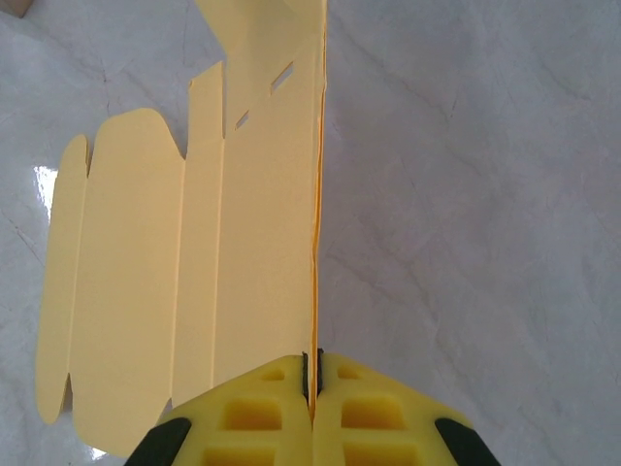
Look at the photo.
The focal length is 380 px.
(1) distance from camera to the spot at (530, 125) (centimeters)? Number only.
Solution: 35.6
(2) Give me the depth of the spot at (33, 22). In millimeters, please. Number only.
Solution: 322
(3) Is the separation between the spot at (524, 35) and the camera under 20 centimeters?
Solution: No.
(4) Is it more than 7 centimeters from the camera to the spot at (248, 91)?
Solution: Yes.
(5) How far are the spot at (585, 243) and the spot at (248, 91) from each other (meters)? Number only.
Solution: 0.339
